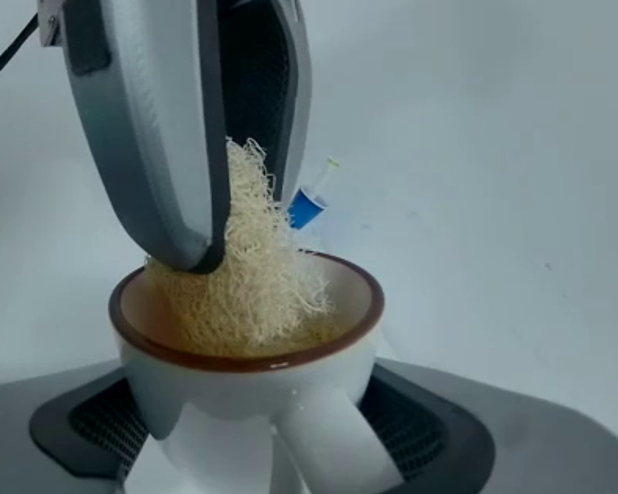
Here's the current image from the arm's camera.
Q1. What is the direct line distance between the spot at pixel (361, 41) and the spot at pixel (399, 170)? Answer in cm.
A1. 31.5 centimetres

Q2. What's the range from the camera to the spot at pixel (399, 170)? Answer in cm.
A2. Maybe 44.6 centimetres.

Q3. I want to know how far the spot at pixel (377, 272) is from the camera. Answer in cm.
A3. It's about 48.3 centimetres away.

